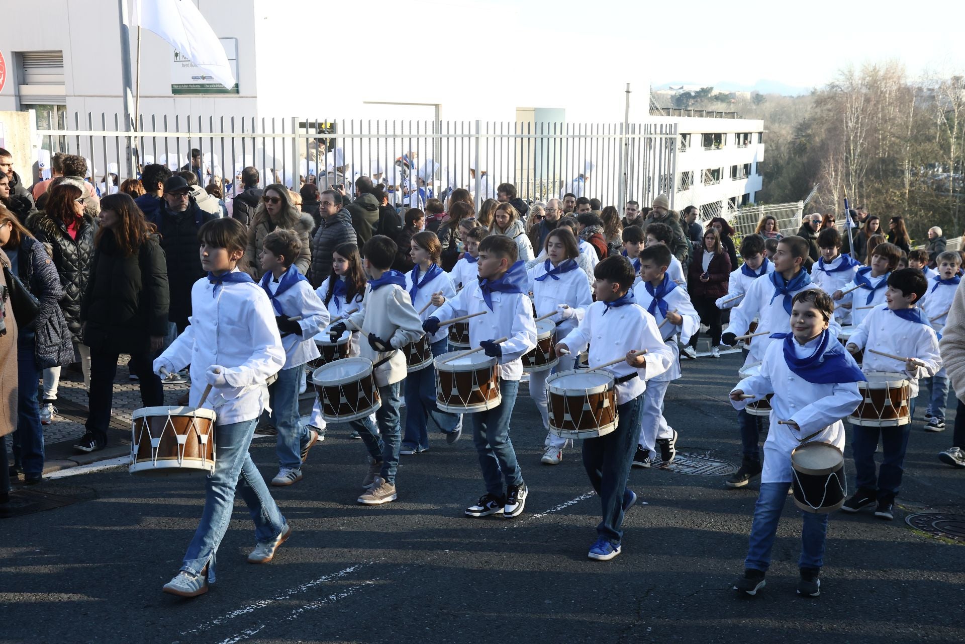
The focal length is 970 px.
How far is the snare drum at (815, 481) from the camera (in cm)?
500.0
